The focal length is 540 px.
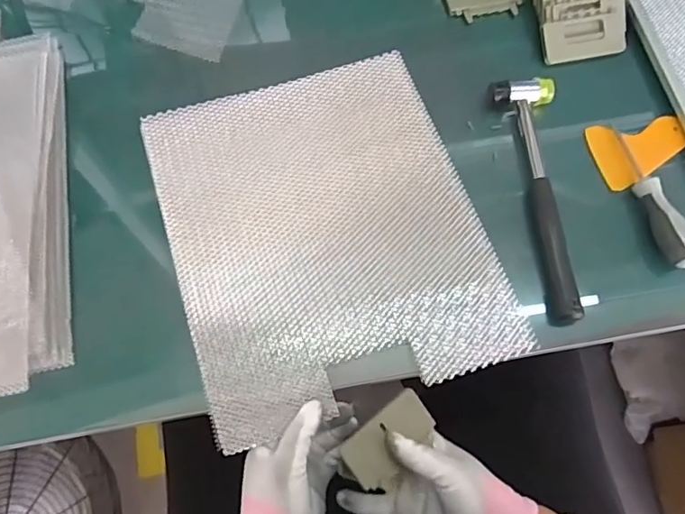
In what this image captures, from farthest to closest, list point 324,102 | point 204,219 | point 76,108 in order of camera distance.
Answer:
1. point 76,108
2. point 324,102
3. point 204,219

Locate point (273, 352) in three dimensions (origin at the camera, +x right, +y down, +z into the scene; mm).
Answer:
(-59, 81, 455)

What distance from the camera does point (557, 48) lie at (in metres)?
0.560

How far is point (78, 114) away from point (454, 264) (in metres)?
0.697

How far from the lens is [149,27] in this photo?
0.565 m

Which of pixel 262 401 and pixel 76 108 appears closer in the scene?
pixel 262 401

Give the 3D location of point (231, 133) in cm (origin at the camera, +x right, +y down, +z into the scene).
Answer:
(-11.0, -12.2, 52.6)

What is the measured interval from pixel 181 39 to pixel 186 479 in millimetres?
513

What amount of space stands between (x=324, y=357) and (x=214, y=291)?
0.364 ft

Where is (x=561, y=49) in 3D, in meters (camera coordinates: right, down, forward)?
(0.227, -0.216, 0.561)

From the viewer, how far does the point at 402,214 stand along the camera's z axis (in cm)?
50.0

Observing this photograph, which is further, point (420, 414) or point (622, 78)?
point (622, 78)

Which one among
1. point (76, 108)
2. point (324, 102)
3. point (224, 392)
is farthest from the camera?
point (76, 108)

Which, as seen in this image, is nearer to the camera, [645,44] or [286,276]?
[286,276]

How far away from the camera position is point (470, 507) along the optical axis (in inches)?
16.75

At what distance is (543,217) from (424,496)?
0.269 meters

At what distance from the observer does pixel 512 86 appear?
53.4 cm

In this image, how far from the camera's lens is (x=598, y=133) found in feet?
1.735

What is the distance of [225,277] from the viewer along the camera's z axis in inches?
18.48

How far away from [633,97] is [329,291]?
0.392m

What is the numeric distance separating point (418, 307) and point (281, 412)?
0.147m

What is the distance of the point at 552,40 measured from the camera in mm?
561

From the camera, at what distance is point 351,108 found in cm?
54.0
